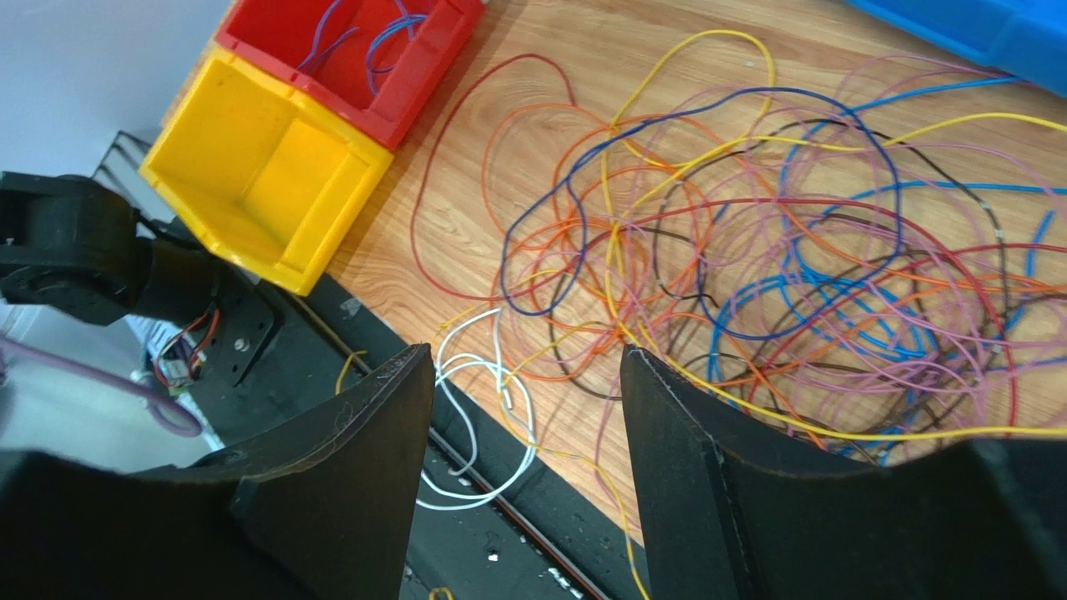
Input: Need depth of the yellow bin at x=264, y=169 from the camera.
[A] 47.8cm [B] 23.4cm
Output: [A]
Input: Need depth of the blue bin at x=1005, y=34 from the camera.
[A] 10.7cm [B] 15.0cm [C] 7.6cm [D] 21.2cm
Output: [D]
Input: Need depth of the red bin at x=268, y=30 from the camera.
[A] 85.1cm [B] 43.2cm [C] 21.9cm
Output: [B]
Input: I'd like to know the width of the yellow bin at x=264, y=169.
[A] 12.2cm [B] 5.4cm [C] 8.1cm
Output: [A]
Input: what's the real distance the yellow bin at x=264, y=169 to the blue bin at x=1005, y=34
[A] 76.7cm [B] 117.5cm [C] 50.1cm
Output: [C]
